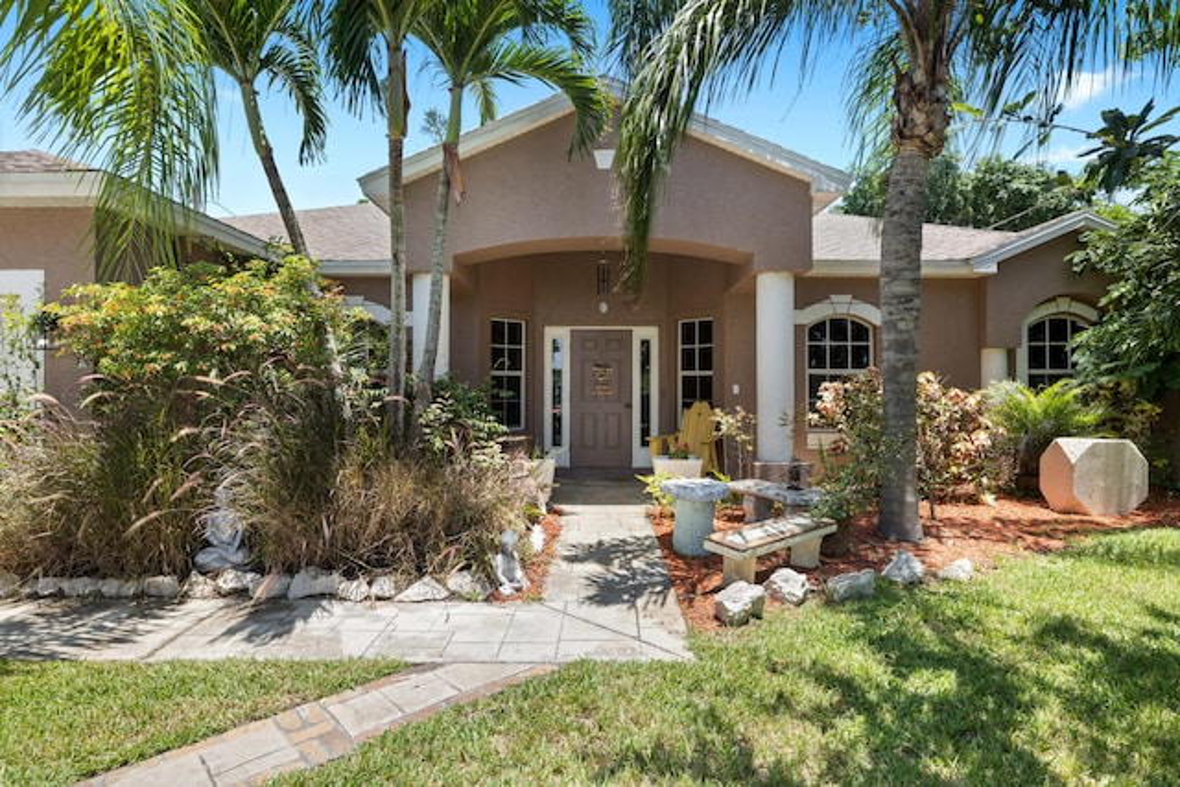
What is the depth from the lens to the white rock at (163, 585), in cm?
463.3
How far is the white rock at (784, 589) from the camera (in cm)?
450.6
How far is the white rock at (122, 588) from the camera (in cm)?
460.5
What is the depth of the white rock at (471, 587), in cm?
474.6
